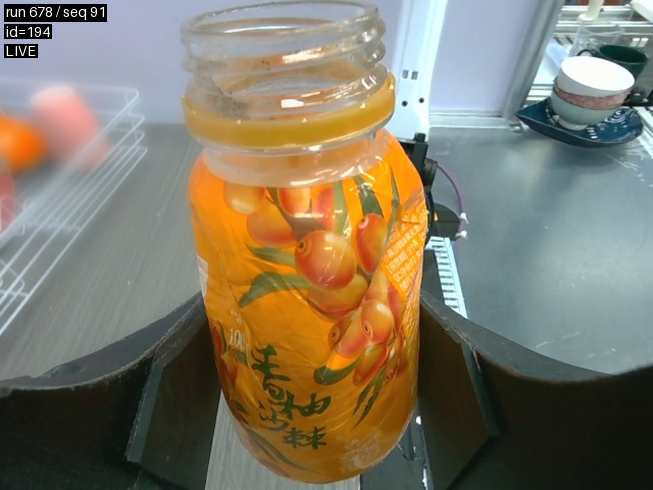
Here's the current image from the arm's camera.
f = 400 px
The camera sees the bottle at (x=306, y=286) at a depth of 8cm.
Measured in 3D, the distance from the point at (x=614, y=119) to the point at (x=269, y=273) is 84cm.
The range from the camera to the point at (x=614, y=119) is 70cm.
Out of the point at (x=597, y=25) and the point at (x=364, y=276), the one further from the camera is the point at (x=597, y=25).
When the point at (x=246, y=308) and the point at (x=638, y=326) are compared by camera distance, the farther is the point at (x=638, y=326).
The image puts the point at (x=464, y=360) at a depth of 9cm.
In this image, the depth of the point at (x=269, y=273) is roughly 8cm.
